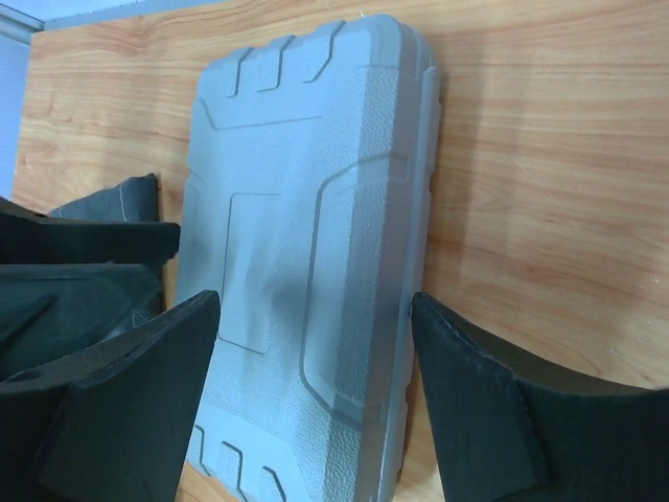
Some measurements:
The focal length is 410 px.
**Question:** What's the range from the camera to the surface at (x=258, y=90)? Tell me briefly.
**Answer:** The camera is separated from the surface at (x=258, y=90) by 168 mm.

**Question:** What's the range from the camera to the surface at (x=395, y=259)? Tell me briefly.
**Answer:** The camera is separated from the surface at (x=395, y=259) by 144 mm.

**Question:** What's the range from the camera to the surface at (x=88, y=143)? Tell me briefly.
**Answer:** The camera is separated from the surface at (x=88, y=143) by 379 mm.

**Question:** What's the range from the camera to the surface at (x=418, y=123)? Tell me briefly.
**Answer:** The camera is separated from the surface at (x=418, y=123) by 147 mm.

